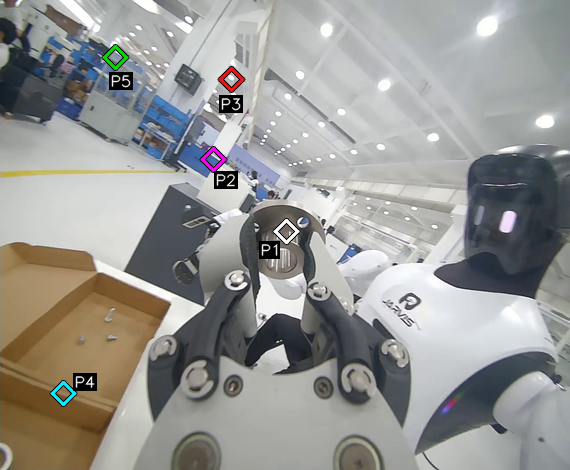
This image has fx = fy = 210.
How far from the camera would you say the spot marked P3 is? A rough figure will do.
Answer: 23 feet.
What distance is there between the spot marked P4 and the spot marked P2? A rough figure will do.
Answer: 24 feet.
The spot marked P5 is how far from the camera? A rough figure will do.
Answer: 14 feet.
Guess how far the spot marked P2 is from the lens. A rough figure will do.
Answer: 22 feet.
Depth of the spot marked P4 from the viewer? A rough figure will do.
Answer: 1 foot.
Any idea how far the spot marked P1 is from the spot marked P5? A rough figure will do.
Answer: 23 feet.
